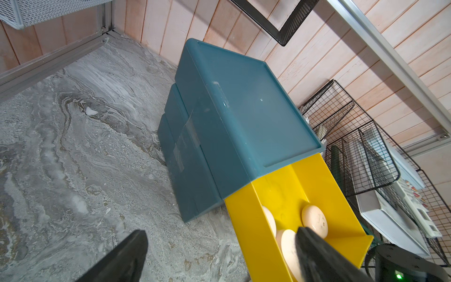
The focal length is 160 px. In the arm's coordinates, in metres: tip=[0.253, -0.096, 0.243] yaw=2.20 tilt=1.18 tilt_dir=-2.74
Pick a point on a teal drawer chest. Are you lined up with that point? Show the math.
Teal drawer chest: at (243, 110)
Where the gripper would land if lowered straight down: (151, 259)
Gap right in the image ≈ 0.037 m
Gap up in the image ≈ 0.135 m
Image right, in the arm's axes = (cos(yaw), sin(yaw)) = (cos(2.20), sin(2.20)) = (-0.589, 0.808)
Image up, in the arm's axes = (-sin(yaw), cos(yaw)) = (-0.808, -0.589)
Move = gap right × image right + gap up × image up = 0.037 × (-0.589, 0.808) + 0.135 × (-0.808, -0.589) = (-0.131, -0.050) m
Goal = tip + move = (0.253, -0.096) + (-0.131, -0.050) = (0.122, -0.146) m
Distance to move = √((-0.131)² + (-0.050)²) = 0.140 m
Lined up (within 0.02 m)? 0.140 ≥ 0.02, so no
